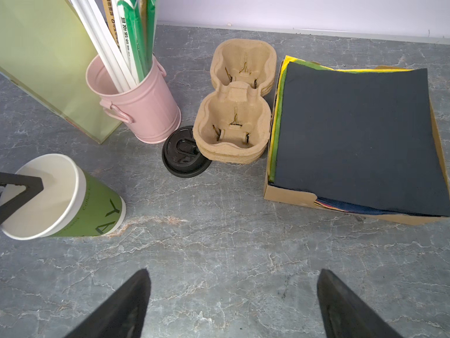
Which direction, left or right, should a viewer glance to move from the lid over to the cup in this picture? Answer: left
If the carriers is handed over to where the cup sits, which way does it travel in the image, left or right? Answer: left
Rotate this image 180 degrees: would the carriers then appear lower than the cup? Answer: yes
